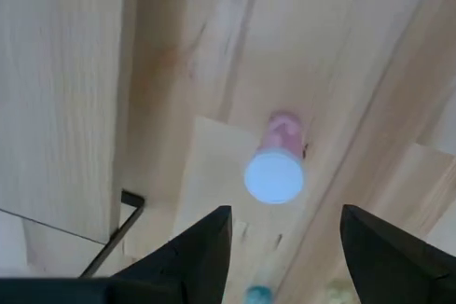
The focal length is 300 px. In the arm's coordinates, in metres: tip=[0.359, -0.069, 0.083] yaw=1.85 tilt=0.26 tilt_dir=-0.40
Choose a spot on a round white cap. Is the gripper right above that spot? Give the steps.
Round white cap: pixel (275, 170)
Spot straight below the gripper: (294, 182)
Error right in the image ~ -0.009 m
Error up in the image ~ 0.005 m
Image right, in the arm's axes = (cos(yaw), sin(yaw)) = (cos(1.85), sin(1.85)) = (-0.276, 0.961)
Image up, in the arm's axes = (-sin(yaw), cos(yaw)) = (-0.961, -0.276)
Move = error right * image right + error up * image up = -0.009 * (-0.276, 0.961) + 0.005 * (-0.961, -0.276) = (-0.002, -0.010) m
Target = tip + move = (0.359, -0.069) + (-0.002, -0.010) = (0.357, -0.079) m
Distance to move = sqrt((-0.002)**2 + (-0.010)**2) = 0.010 m
Lined up (within 0.02 m)? 0.010 < 0.02, so yes
